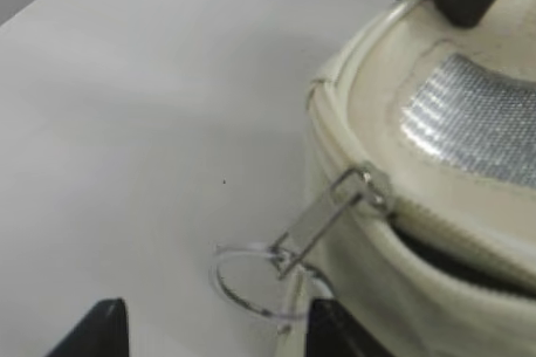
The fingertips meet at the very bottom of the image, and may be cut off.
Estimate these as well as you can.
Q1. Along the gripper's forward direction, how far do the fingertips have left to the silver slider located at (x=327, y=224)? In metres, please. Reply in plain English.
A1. 0.018 metres in the pointing direction.

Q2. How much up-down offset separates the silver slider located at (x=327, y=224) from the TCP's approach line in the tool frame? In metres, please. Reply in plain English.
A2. Around 0.021 metres up, I think.

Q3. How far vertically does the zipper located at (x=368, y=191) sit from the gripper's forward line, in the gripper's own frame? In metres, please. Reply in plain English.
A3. About 0.034 metres up.

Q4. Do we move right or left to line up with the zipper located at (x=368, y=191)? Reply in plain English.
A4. Hmm, right.

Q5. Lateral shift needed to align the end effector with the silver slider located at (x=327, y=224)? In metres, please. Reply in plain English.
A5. 0.025 metres to the right.

